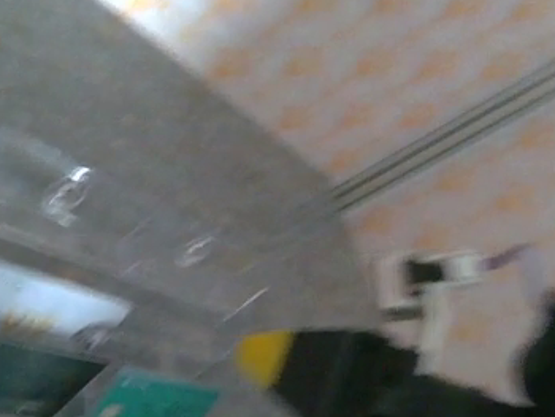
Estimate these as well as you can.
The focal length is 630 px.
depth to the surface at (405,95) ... 88.3 cm.
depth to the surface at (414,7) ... 75.9 cm.
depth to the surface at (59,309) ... 28.1 cm.
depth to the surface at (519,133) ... 91.5 cm.
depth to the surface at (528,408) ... 33.4 cm.
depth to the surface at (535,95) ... 90.0 cm.
